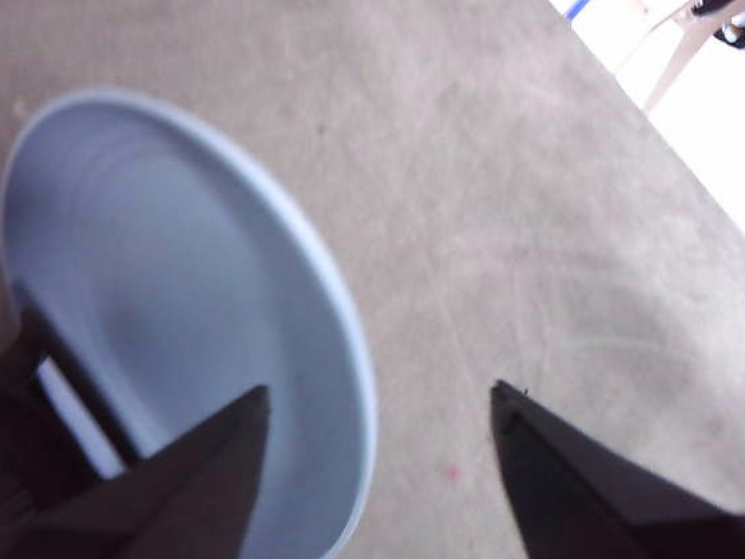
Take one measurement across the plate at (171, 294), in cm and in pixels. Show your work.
Real size ≈ 19.6 cm
Edges: (51, 104), (351, 533)
Apparent size = √((351 − 51)² + (533 − 104)²) = 523 px
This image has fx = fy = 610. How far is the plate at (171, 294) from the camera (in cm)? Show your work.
Depth = focal length × real size / apparent size = 610 × 19.6 / 523 = 22.9 cm
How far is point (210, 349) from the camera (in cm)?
25.3
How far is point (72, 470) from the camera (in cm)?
28.3
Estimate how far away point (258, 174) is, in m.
0.214
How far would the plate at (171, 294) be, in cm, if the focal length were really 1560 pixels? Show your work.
Depth = focal length × real size / apparent size = 1560 × 19.6 / 523 = 58.5 cm
